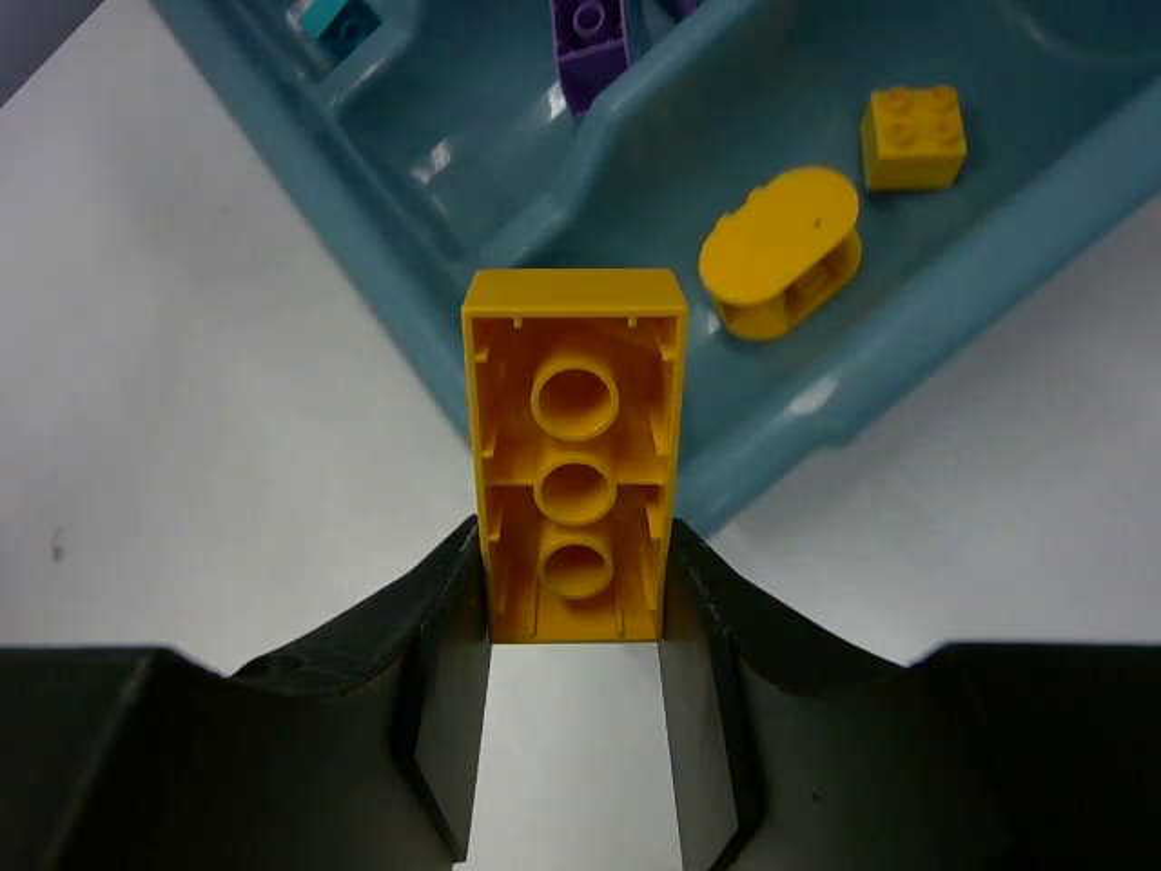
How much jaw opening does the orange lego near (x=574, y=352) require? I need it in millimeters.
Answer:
31 mm
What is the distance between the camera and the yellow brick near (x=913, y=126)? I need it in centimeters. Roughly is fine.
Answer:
26 cm
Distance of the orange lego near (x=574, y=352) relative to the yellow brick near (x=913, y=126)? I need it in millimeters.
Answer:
225 mm
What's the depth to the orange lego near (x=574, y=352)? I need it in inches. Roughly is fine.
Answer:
4 in
